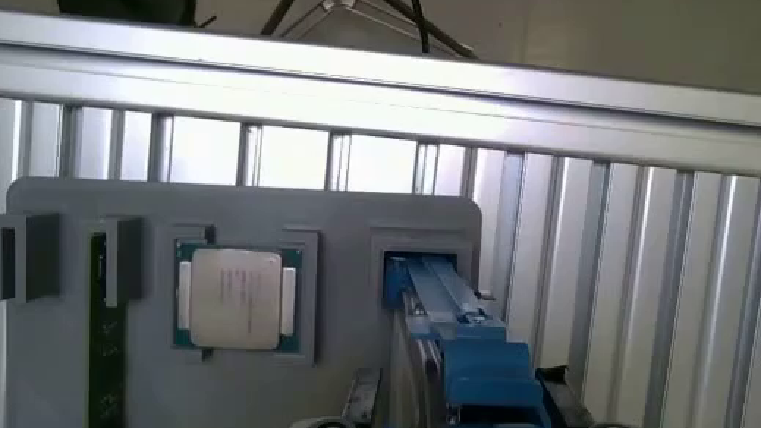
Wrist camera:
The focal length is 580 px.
Q1. is the square processor chip at (236, 296) less than 90 mm across
A1. yes

Q2. Getting the square processor chip at (236, 296) to the green memory stick at (104, 365) means moving it which way on screen, right or left?
A2. left

Q3. Which horizontal direction in the frame leads the disk at (462, 352) to the square processor chip at (236, 296)?
A3. left

Q4. To reach the square processor chip at (236, 296), which is stationary, would the disk at (462, 352) move closer to the camera or farther from the camera?
A4. farther

Q5. quick one: in the image, would the square processor chip at (236, 296) go down or up to get to the green memory stick at (104, 365)?
A5. down

Q6. Would getting the disk at (462, 352) to the green memory stick at (104, 365) involve moving it closer to the camera or farther from the camera?
A6. farther

